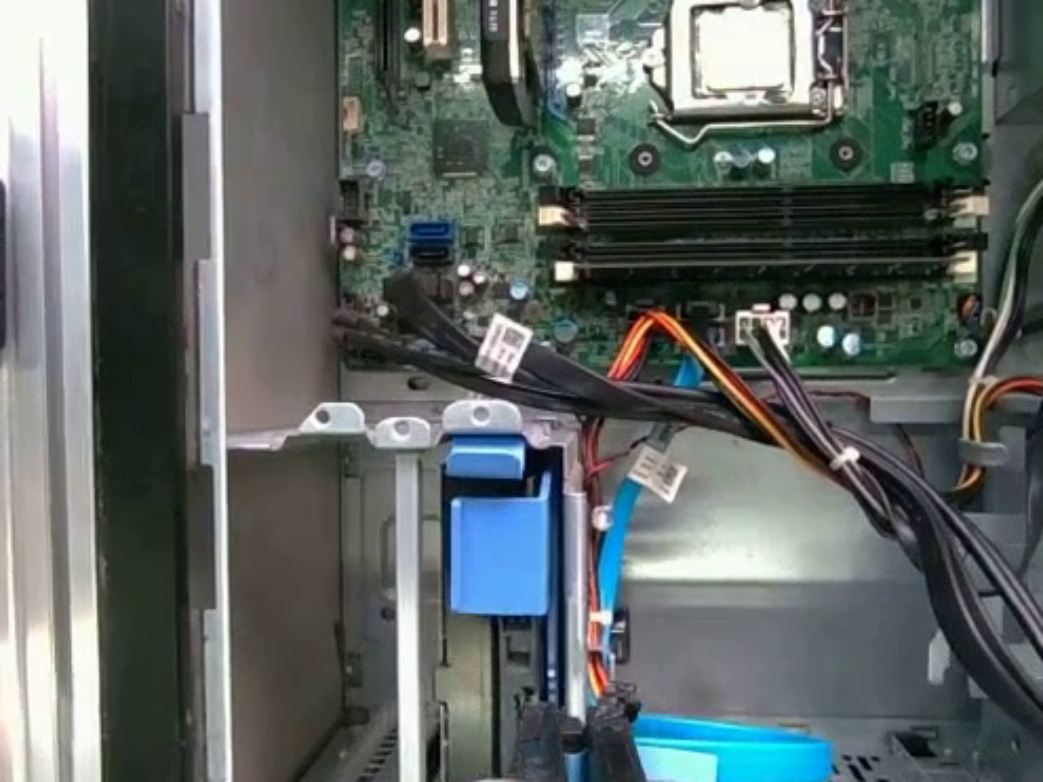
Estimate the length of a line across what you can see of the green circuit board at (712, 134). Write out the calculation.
Actual size ≈ 24.2 cm
Edge pixels: (342, 134), (980, 134)
Apparent size = 980 - 342 = 638 px
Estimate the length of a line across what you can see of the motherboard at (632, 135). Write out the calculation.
Actual size ≈ 24.3 cm
Edge pixels: (342, 135), (982, 135)
Apparent size = 982 - 342 = 640 px
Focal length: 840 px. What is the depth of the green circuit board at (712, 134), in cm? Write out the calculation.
Distance = focal length × actual size / apparent size = 840 × 24.2 / 638 = 31.9 cm
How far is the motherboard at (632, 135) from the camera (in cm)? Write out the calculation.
Distance = focal length × actual size / apparent size = 840 × 24.3 / 640 = 31.9 cm
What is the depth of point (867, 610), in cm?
33.1
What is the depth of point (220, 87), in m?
0.180
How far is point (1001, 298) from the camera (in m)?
0.303
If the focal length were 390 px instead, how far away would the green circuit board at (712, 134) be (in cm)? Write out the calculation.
Distance = focal length × actual size / apparent size = 390 × 24.2 / 638 = 14.8 cm
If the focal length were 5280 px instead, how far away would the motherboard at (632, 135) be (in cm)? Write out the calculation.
Distance = focal length × actual size / apparent size = 5280 × 24.3 / 640 = 200.5 cm
